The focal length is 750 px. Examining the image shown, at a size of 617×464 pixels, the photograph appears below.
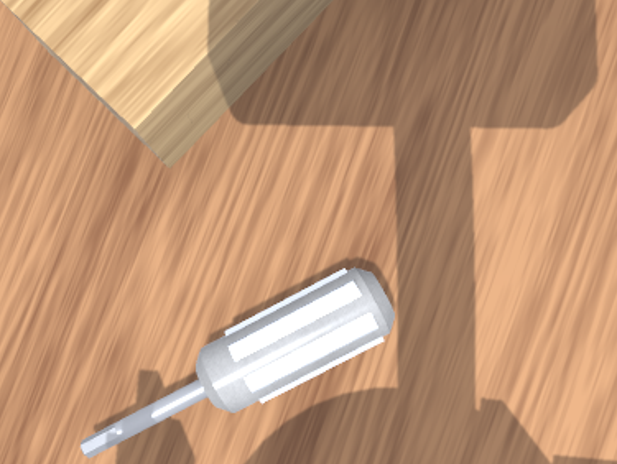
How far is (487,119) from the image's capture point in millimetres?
194

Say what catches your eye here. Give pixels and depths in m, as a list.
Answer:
- screwdriver [273, 351]: 0.168 m

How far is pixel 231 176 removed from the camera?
0.646 ft

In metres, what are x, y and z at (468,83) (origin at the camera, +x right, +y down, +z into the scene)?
(0.040, -0.037, 0.197)

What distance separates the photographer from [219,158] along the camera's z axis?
0.651 ft

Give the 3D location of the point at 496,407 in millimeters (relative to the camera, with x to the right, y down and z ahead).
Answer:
(44, 42, 179)

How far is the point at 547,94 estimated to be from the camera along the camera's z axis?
19.4cm

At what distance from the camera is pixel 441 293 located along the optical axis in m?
0.19

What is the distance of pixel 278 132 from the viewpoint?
19.9 cm

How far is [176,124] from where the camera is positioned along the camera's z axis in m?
0.18

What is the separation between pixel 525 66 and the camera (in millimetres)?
196
